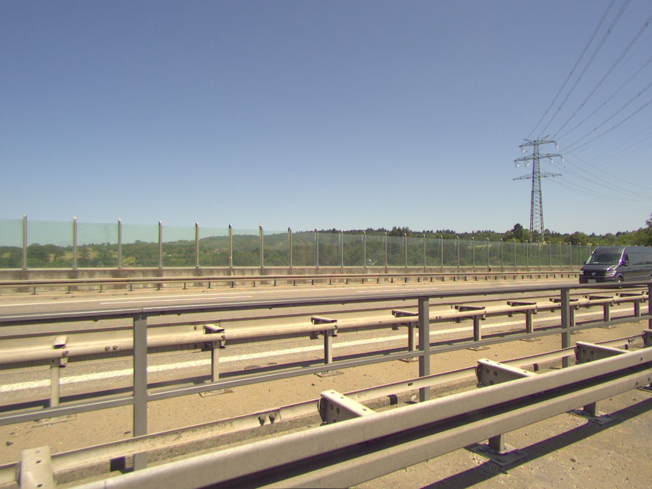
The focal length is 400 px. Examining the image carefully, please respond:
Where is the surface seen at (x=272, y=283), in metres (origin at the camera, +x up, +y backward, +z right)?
(-2.20, -23.48, -3.16)

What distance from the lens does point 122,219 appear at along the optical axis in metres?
20.8

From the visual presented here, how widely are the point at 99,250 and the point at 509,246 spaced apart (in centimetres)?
3439

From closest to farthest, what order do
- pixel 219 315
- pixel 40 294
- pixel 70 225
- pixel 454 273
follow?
pixel 219 315 < pixel 40 294 < pixel 70 225 < pixel 454 273

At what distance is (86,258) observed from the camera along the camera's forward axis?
19.9 m

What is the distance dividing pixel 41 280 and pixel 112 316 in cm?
1089

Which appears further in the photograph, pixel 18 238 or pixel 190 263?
pixel 190 263

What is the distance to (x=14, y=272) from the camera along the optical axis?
18248 mm

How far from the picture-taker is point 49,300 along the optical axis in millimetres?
14857

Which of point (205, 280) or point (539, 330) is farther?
point (205, 280)

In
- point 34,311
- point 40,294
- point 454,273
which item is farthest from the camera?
point 454,273

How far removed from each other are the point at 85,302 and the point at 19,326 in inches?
206

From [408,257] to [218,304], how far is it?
68.2 feet

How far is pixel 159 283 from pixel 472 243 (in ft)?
85.9

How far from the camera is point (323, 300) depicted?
46.4 feet

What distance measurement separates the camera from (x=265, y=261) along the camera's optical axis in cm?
2531

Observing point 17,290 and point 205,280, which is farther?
point 205,280

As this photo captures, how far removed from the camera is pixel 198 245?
22839mm

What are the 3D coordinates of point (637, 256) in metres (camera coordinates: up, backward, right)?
(-0.75, -25.83, 19.74)

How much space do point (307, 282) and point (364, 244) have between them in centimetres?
626

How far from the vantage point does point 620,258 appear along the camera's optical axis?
25786 millimetres

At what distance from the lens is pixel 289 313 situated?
10.8 metres

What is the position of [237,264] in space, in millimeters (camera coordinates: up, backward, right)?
(-1178, -24047, -5328)
